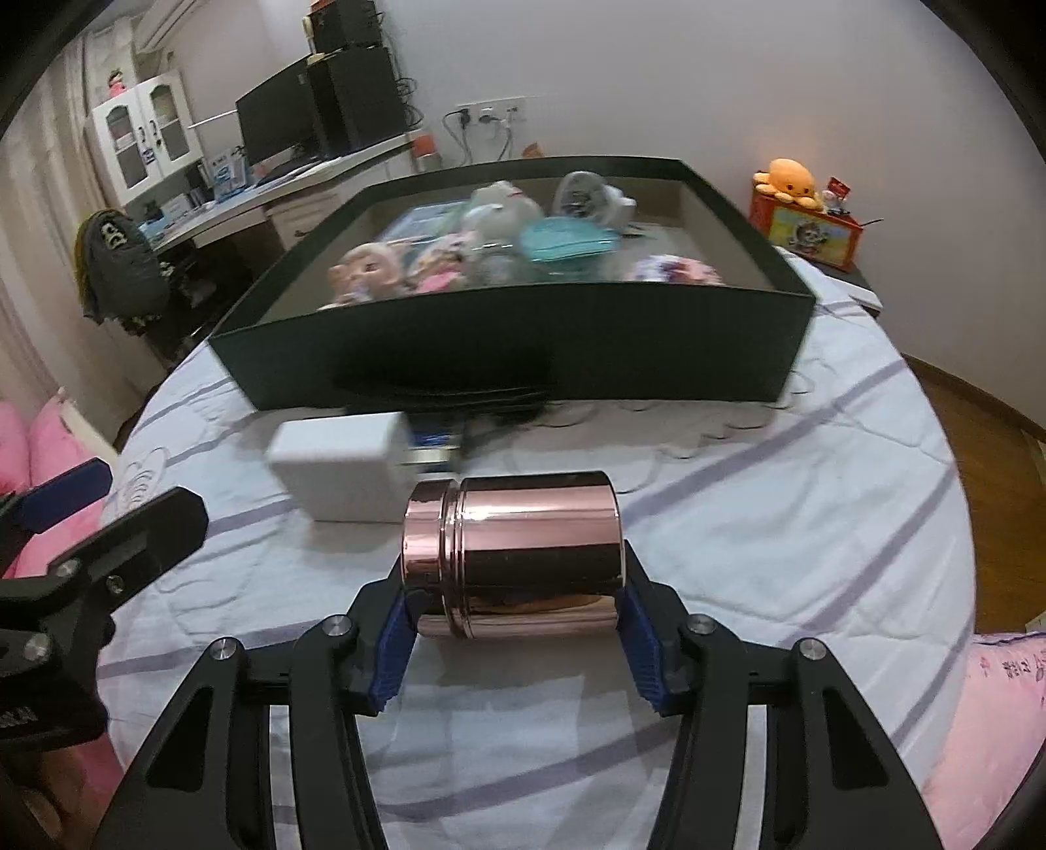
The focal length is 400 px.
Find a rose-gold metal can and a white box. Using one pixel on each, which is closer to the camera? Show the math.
Rose-gold metal can: pixel (514, 556), depth ≈ 9.0 cm
White box: pixel (346, 470), depth ≈ 12.4 cm
Compare the depths: 9.0 < 12.4
Closer to the camera: rose-gold metal can
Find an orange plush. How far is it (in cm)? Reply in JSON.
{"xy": [786, 181], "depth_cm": 71.4}
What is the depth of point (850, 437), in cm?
13.5
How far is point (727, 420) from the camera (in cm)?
15.2
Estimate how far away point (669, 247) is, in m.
0.252
